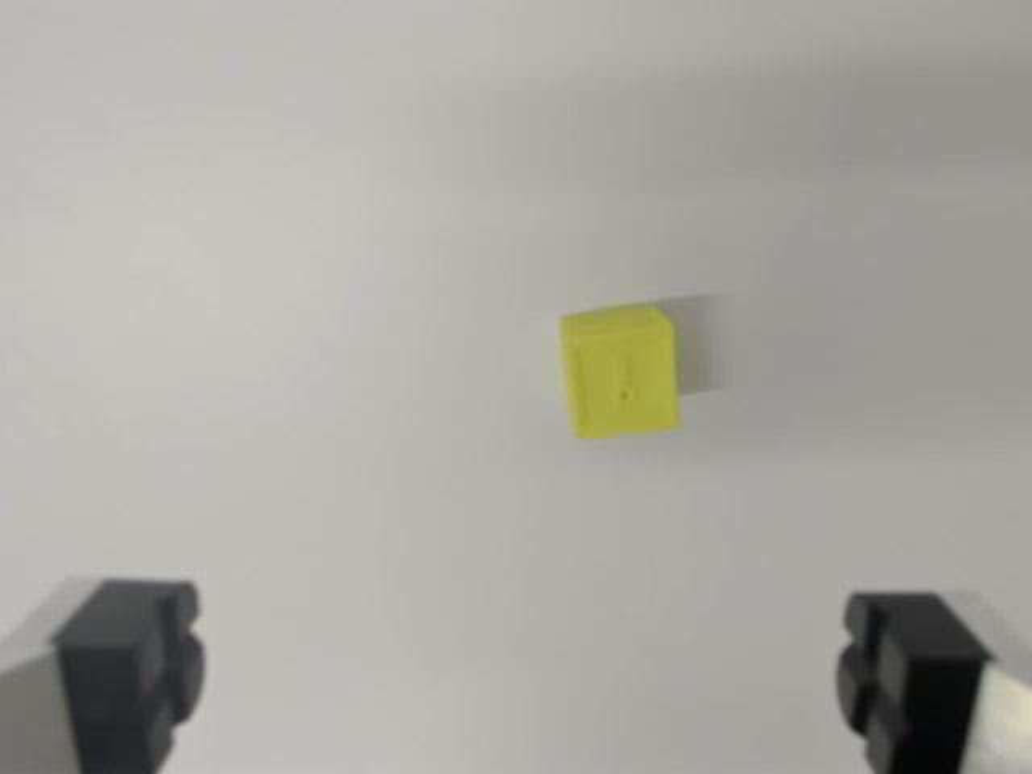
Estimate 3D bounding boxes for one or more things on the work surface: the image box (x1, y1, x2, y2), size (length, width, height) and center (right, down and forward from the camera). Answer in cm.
yellow cube: [561, 306, 680, 439]; [6.0, 5.6, 4.9]; [5.3, -1.0, 42.9] cm

